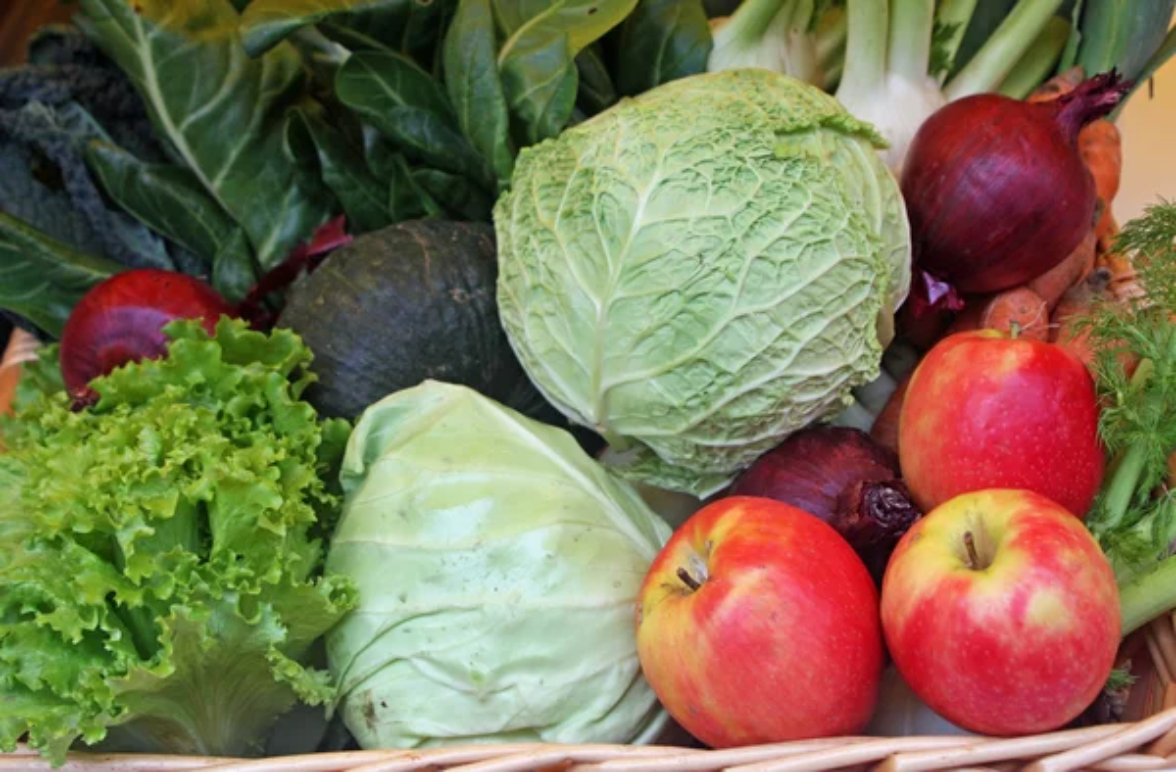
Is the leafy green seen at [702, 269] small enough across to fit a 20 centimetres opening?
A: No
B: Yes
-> B
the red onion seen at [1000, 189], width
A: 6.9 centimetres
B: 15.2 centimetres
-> A
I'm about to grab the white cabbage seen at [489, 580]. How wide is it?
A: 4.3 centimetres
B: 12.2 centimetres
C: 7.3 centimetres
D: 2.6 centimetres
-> B
